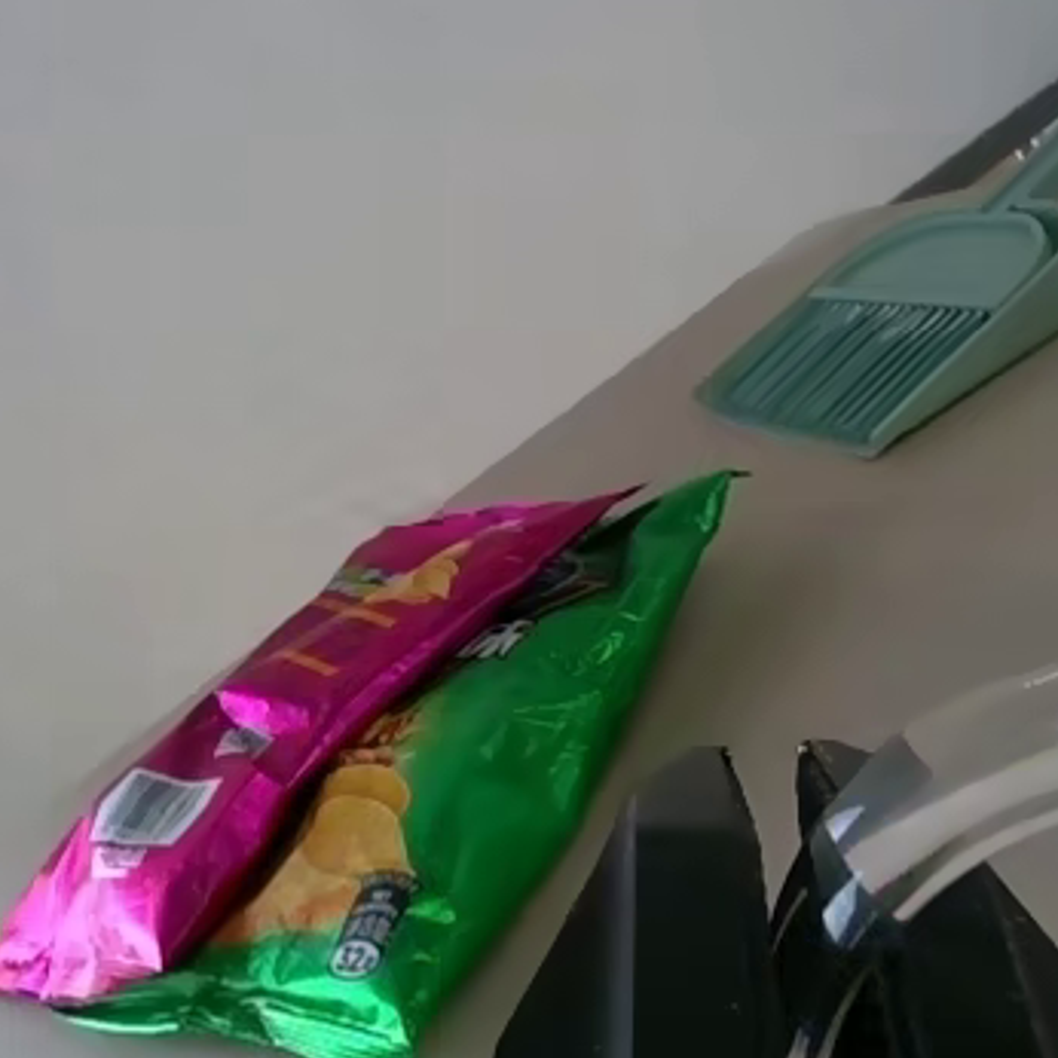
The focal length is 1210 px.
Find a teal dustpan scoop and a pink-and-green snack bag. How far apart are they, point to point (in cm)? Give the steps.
Teal dustpan scoop: pixel (955, 292), depth ≈ 42.7 cm
Pink-and-green snack bag: pixel (139, 879), depth ≈ 29.3 cm
Difference in the image plane ≈ 29.8 cm
Depth difference = 42.7 − 29.3 = 13.4 cm
Total distance = √(difference in the image plane² + depth difference²) = √(29.8² + 13.4²) = 32.7 cm
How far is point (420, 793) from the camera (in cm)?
27.9
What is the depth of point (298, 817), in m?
0.304
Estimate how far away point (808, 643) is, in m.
0.321
